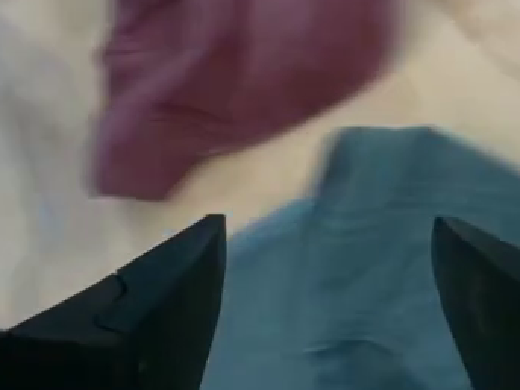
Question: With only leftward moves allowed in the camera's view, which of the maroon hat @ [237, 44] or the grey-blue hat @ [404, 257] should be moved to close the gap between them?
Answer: The grey-blue hat

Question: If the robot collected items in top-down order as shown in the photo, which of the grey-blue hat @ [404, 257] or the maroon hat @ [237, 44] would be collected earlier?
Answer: The maroon hat

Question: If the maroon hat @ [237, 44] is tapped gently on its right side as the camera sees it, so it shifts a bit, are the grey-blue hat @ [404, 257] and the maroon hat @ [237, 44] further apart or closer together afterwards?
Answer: Further apart

